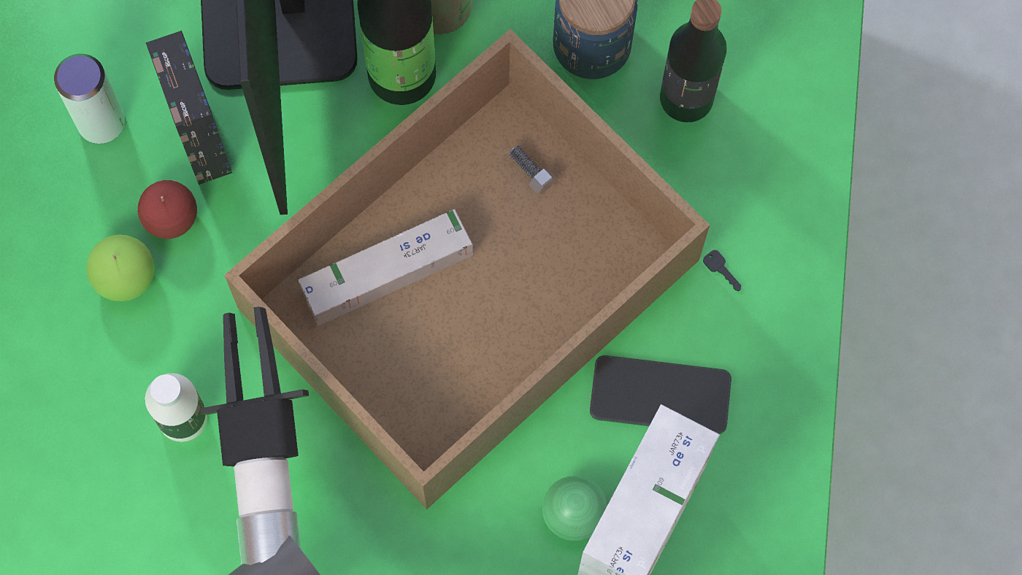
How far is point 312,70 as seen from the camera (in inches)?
92.14

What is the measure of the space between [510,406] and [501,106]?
15.23 inches

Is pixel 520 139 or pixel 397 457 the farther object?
pixel 520 139

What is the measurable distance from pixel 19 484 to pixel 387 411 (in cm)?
39.2

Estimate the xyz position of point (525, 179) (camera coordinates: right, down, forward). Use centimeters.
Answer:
(1.6, -11.8, 231.2)

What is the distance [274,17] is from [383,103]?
0.170 m

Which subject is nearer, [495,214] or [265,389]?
[265,389]

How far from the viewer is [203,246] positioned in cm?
229.0

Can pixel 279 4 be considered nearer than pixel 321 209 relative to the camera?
No

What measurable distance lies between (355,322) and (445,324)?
0.318 ft

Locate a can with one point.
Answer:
(89, 98)

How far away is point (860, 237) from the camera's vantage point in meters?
2.987

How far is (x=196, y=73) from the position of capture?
216.0 centimetres

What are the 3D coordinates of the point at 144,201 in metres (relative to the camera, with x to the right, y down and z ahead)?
(-0.389, -0.091, 2.249)

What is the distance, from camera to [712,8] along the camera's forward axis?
83.65 inches

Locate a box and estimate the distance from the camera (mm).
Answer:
(189,106), 2149 mm

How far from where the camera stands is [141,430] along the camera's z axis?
2230mm

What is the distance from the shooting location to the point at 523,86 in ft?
7.568

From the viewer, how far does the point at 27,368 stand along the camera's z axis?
2.249 m
